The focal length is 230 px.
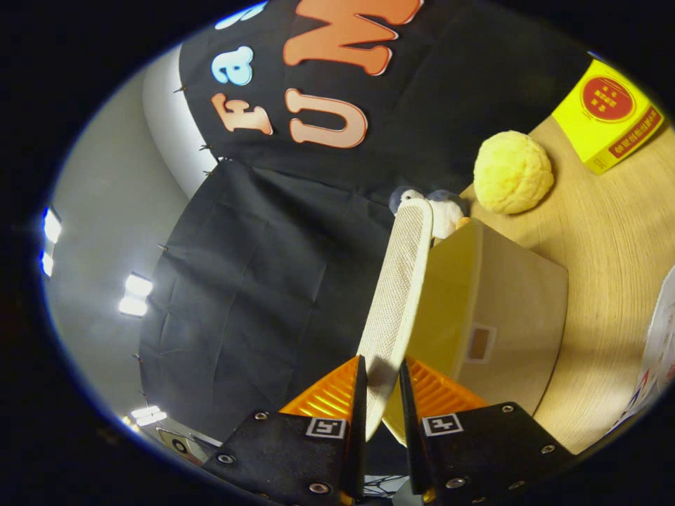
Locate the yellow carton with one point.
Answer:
[606,115]

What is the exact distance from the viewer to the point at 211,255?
3.360 ft

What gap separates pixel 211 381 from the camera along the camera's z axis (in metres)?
0.81

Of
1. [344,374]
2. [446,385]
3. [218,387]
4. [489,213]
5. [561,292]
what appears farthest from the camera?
[218,387]

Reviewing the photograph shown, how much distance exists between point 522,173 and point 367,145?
1.916 feet

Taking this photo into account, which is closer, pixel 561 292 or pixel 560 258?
pixel 561 292

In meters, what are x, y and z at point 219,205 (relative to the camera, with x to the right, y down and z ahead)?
(-0.653, -0.294, 1.115)

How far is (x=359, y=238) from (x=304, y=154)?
1.613ft

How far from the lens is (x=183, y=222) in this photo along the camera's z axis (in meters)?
1.09

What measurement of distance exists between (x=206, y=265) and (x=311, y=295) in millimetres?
560

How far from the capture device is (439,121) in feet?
1.58

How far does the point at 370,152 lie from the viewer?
29.54 inches

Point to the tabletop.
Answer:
(616, 232)

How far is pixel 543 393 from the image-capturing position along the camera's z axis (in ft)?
0.39

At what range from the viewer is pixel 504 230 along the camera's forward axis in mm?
359

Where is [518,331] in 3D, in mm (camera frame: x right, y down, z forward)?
(152, 77, 141)

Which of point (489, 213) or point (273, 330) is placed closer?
point (489, 213)

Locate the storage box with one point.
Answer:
[504, 309]

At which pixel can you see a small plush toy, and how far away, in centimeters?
(445,214), 50.0 centimeters

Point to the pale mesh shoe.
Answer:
(398, 296)

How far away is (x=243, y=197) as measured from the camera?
112.3 cm

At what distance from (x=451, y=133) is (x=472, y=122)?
8.0cm
